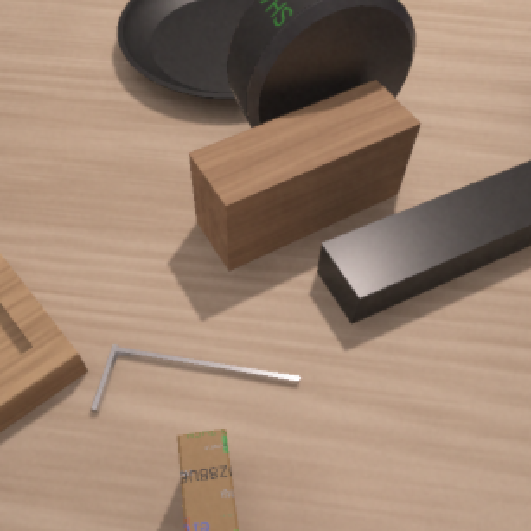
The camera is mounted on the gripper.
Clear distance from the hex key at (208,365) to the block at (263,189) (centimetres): 4.7
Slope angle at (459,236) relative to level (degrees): 0
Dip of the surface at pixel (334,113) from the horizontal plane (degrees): 0
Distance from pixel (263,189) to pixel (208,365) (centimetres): 7.5
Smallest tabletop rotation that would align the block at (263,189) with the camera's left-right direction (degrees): 30
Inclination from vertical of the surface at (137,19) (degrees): 53
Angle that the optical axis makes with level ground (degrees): 55
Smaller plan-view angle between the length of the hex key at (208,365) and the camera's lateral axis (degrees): 9
